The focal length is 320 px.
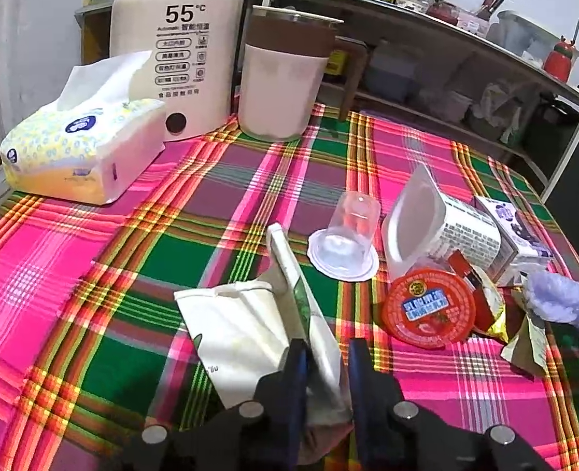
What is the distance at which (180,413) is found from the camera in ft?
0.367

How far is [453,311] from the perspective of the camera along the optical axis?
138 mm

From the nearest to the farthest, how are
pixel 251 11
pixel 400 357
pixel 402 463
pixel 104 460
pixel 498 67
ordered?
pixel 402 463 → pixel 104 460 → pixel 400 357 → pixel 251 11 → pixel 498 67

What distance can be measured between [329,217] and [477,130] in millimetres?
1082

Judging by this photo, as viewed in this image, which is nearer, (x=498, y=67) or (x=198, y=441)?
(x=198, y=441)

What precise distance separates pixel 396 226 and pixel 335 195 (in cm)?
6.1

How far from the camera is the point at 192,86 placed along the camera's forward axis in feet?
0.886

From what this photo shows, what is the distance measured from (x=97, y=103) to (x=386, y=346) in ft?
0.856

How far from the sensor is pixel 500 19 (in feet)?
2.545

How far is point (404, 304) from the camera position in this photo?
0.482 feet

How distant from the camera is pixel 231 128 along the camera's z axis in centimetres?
32.5

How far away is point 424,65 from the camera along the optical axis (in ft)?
3.343

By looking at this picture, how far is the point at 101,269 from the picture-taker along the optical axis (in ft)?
0.529

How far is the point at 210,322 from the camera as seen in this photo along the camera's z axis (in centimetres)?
13.0

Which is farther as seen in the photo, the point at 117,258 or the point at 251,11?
the point at 251,11

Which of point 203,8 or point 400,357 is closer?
point 400,357

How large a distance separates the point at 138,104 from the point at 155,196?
3.08 inches

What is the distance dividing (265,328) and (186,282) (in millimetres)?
66

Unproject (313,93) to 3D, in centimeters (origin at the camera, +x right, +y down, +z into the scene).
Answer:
(2.1, -14.2, 29.5)

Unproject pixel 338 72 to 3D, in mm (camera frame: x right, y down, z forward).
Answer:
(164, -599, 1053)

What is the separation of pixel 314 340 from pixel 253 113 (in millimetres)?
253

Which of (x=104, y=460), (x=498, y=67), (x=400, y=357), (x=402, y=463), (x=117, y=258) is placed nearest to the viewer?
(x=402, y=463)

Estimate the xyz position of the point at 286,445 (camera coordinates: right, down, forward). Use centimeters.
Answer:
(-0.2, 4.8, 6.2)
